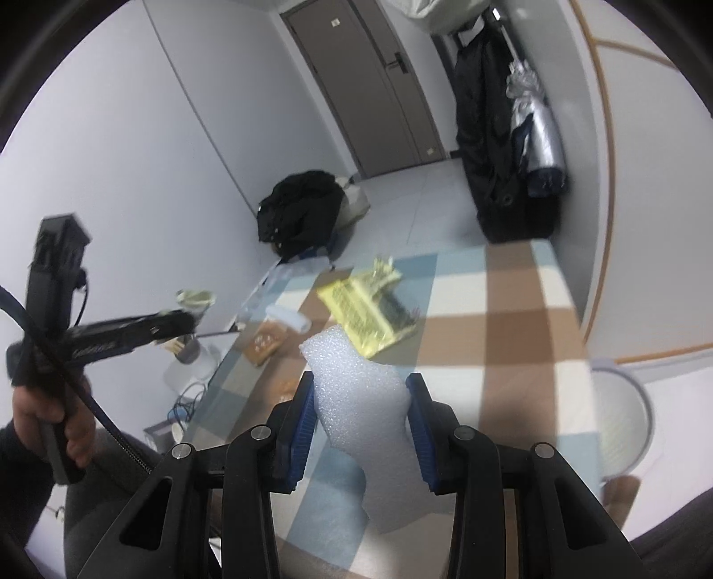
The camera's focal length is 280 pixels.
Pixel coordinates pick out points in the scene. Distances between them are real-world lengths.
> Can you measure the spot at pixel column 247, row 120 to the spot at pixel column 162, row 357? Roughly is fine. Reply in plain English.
Approximately 137 cm.
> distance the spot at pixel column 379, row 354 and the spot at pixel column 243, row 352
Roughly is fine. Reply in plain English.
About 20 cm, straight-line.
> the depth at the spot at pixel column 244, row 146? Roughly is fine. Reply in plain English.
I'd estimate 124 cm.
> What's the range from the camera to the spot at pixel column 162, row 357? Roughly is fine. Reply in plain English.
84 cm from the camera.
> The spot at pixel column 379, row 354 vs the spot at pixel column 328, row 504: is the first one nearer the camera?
No.
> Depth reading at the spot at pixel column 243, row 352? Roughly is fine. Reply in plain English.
It's about 36 cm away.
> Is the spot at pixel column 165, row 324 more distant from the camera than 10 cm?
Yes.
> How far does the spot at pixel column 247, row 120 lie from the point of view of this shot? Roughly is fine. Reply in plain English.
Looks like 124 cm.
